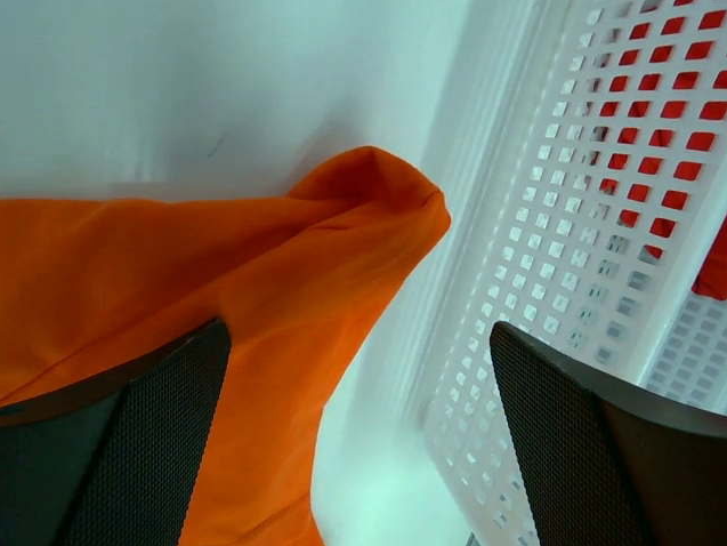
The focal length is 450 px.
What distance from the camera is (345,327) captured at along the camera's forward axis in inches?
6.97

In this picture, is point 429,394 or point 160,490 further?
point 429,394

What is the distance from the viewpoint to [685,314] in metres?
0.346

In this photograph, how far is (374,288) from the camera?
0.526 feet

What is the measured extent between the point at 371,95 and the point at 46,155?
11.2 cm

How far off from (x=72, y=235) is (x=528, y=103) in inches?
8.22

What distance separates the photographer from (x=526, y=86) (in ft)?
0.734

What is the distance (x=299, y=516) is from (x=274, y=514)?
0.018m

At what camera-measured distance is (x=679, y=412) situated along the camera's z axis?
73mm

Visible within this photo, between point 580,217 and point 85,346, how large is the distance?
193 millimetres

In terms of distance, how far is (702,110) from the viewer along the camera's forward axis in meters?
0.154

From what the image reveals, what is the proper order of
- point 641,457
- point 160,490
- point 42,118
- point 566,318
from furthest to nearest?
point 566,318 > point 42,118 > point 160,490 > point 641,457

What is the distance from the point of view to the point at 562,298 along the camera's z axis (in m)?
0.194

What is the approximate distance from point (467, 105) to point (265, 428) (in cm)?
16.7

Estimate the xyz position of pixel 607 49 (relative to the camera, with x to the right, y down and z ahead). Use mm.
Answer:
(106, -96, 191)

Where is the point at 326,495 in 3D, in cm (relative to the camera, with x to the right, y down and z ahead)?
(-2.1, 12.6, 25.3)

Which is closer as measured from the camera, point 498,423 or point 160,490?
point 160,490

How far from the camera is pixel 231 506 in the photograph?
0.187m

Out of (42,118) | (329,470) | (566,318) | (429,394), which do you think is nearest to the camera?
(42,118)

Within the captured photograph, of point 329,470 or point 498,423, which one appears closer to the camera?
point 498,423

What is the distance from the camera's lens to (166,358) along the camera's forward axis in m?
0.104

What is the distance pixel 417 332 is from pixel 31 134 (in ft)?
0.614

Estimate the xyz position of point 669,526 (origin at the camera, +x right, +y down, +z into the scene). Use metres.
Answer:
(0.044, 0.037, 0.064)
